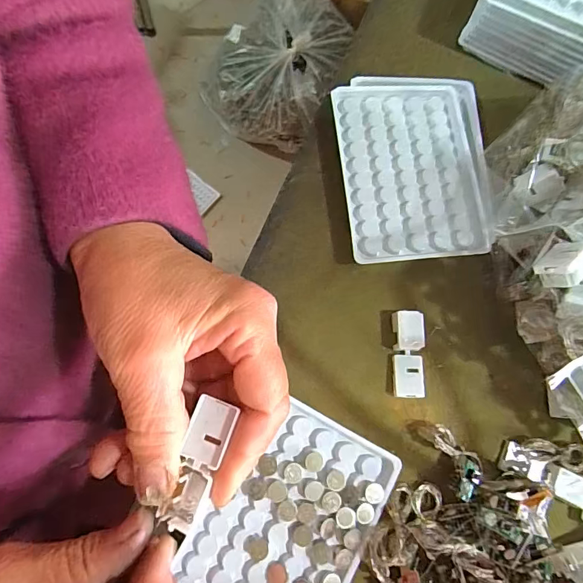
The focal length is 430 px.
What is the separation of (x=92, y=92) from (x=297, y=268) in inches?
5.92

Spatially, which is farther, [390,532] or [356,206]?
[356,206]

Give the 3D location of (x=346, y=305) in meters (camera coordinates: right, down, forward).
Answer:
(0.037, 0.009, 0.284)

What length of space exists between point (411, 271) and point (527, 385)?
0.11 m

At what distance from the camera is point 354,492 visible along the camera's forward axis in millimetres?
250

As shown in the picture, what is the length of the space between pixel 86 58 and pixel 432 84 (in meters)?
0.23

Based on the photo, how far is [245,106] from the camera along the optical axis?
37.36 inches

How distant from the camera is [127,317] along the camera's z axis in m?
0.17

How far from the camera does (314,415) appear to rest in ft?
0.85

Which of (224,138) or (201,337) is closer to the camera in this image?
(201,337)

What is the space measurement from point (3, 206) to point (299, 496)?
21.1cm

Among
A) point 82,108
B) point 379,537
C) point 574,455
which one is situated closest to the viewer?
point 82,108

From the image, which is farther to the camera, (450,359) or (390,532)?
(450,359)

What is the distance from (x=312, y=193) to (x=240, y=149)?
855 mm

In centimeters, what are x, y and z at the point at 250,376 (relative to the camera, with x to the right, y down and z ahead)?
(-1.7, 3.6, 17.9)

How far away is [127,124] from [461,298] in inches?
8.98

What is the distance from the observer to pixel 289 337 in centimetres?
27.5

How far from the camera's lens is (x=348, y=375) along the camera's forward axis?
0.27m

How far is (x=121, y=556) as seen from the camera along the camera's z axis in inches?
6.68

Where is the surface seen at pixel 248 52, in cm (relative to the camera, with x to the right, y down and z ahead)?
(-9.4, -52.1, 93.0)

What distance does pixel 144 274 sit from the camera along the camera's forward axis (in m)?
0.17

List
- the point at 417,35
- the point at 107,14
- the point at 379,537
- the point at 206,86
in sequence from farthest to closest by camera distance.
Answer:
the point at 206,86 > the point at 417,35 > the point at 379,537 > the point at 107,14

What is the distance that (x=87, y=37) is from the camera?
208mm
